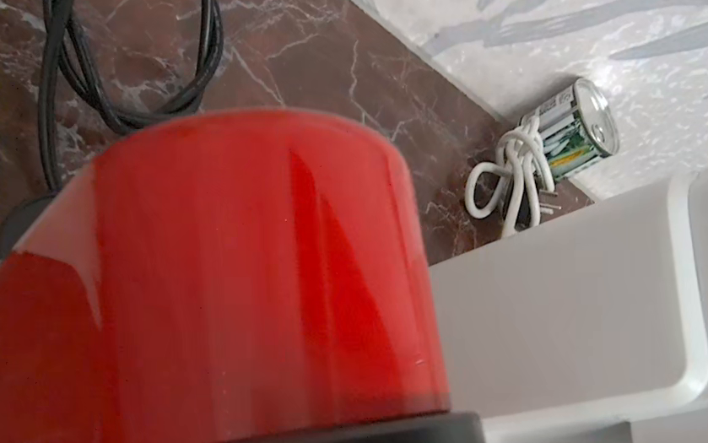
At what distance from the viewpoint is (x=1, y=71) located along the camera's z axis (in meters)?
0.27

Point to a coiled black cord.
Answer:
(127, 19)

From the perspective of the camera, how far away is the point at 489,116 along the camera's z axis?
1.882 feet

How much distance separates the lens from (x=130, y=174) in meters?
0.09

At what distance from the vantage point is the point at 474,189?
1.671 feet

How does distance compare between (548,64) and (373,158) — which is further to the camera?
(548,64)

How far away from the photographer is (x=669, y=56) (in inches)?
22.66

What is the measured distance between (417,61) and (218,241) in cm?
45.5

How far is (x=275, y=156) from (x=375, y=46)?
406 millimetres

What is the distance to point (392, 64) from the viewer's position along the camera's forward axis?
49.1cm

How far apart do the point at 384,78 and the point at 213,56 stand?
0.17m

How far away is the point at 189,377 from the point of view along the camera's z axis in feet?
0.26

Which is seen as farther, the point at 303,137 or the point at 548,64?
the point at 548,64

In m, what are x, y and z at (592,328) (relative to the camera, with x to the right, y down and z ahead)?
(0.102, 0.045, 0.252)

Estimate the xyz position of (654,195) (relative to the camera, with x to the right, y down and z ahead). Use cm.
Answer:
(12.7, -0.8, 26.1)

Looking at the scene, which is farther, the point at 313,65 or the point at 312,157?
the point at 313,65

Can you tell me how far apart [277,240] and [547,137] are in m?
0.52

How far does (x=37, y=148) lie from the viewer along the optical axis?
26.7 centimetres
